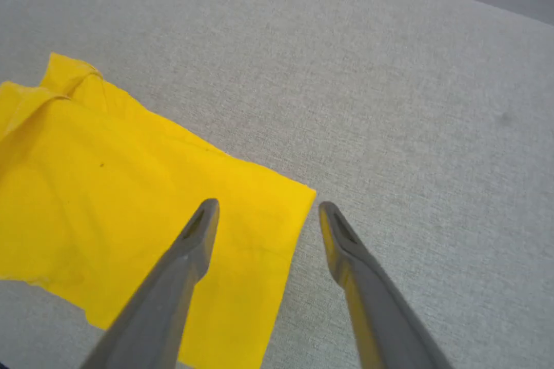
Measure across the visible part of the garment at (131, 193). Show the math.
Physical span: about 14.2 cm
Edges: (85, 314), (161, 117)
Span in pixels = sqrt((161 - 85)^2 + (314 - 117)^2) = 211 px
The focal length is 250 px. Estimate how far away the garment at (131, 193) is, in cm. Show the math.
Distance = focal length * physical span / span in pixels = 250 * 14.2 / 211 = 16.8 cm
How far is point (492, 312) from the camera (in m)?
0.153
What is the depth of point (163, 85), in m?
0.211
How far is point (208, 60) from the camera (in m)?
0.218
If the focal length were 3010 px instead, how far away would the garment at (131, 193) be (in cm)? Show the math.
Distance = focal length * physical span / span in pixels = 3010 * 14.2 / 211 = 202.6 cm
